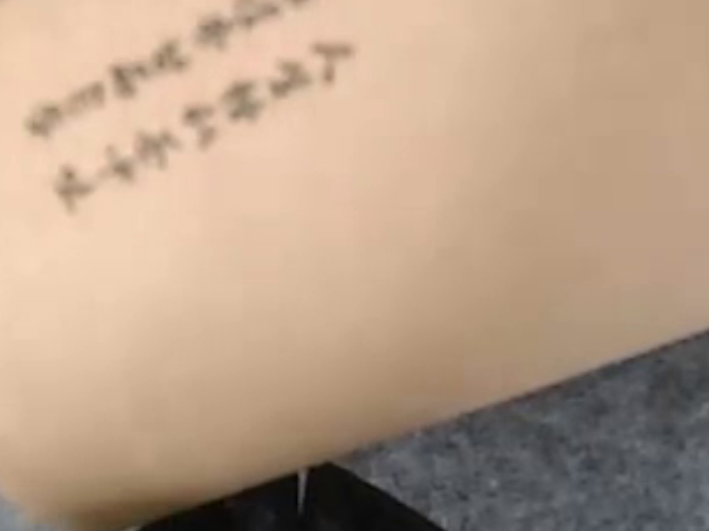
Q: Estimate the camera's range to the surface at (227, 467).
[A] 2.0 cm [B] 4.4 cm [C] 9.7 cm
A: C
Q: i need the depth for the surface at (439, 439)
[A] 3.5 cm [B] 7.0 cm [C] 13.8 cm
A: C
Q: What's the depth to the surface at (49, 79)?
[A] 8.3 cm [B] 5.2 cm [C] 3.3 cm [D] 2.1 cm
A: A
